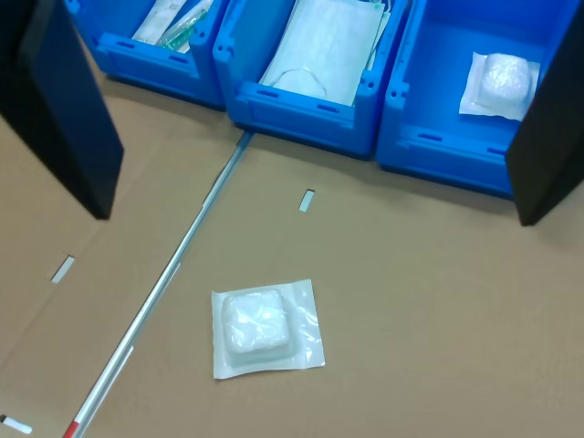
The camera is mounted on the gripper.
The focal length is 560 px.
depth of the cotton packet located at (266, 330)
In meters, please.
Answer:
0.426 m
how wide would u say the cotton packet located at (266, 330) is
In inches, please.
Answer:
3.3 in
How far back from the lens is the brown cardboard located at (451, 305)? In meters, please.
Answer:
0.470 m
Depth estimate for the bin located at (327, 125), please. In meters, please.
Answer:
0.527 m
